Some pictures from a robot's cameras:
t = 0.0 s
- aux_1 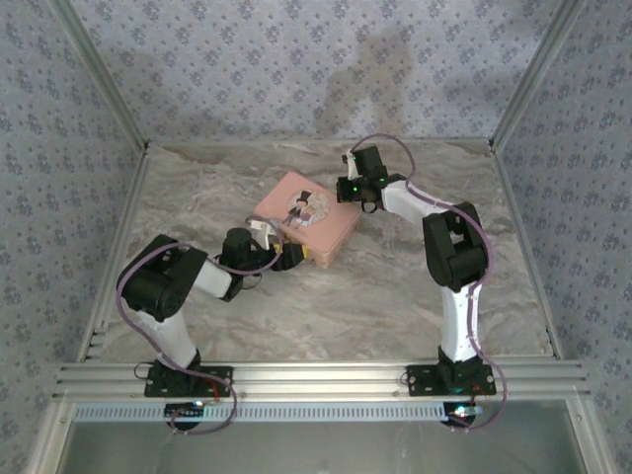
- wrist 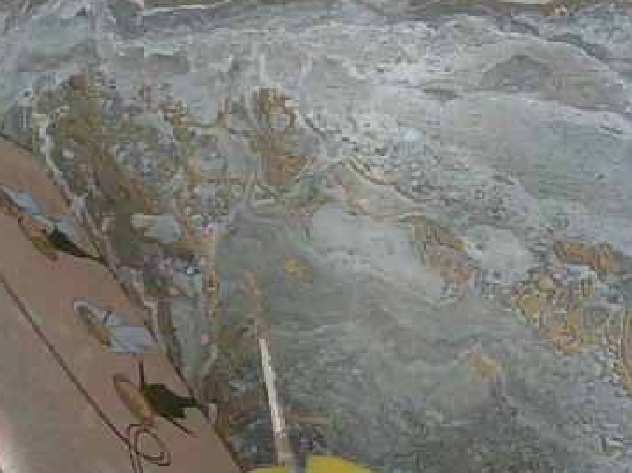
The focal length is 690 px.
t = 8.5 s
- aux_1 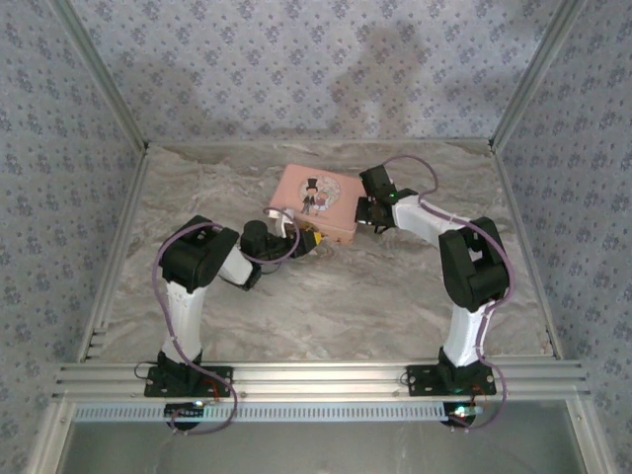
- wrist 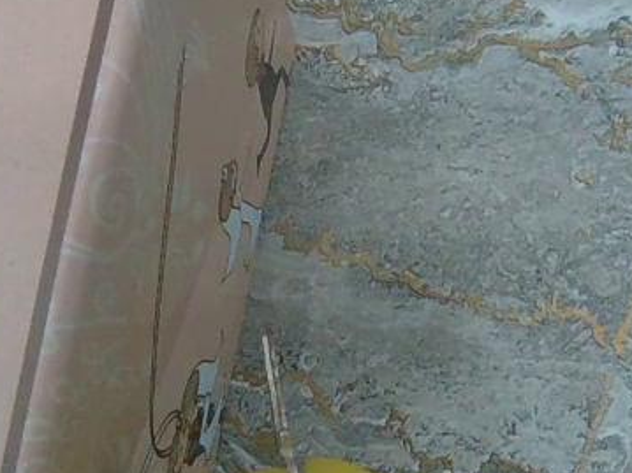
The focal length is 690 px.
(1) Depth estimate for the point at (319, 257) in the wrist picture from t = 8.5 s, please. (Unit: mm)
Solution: Looks like 147 mm.
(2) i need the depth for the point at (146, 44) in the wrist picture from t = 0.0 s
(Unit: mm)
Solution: Somewhere near 213 mm.
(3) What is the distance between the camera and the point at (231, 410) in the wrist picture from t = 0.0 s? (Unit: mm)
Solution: 175 mm or so.
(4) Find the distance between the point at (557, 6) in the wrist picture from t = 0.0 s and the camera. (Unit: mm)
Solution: It's about 180 mm away.
